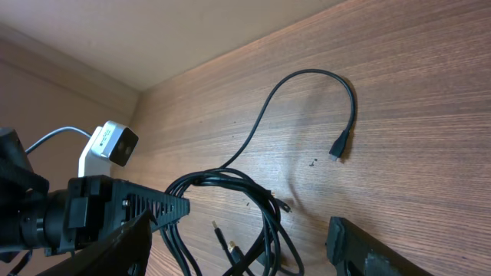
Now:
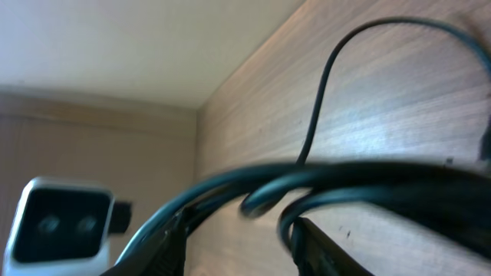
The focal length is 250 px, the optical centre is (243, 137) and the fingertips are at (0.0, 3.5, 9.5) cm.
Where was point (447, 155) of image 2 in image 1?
[315, 157]
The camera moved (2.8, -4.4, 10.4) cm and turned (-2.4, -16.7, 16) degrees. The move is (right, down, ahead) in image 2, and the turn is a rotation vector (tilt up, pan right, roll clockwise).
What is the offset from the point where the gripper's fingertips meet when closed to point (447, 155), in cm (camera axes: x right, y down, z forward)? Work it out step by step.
In image 1: (315, 157)
Lens distortion: too large to triangulate
Depth by eye ~ 21.4 cm
Right of the camera ~ 17.8 cm
Down from the camera ~ 1.6 cm
Offset = (right, down, depth) - fingertips = (17.8, 1.6, 21.4) - (0.0, 3.5, 9.5) = (17.8, -1.9, 11.9) cm
Between the fingers? no
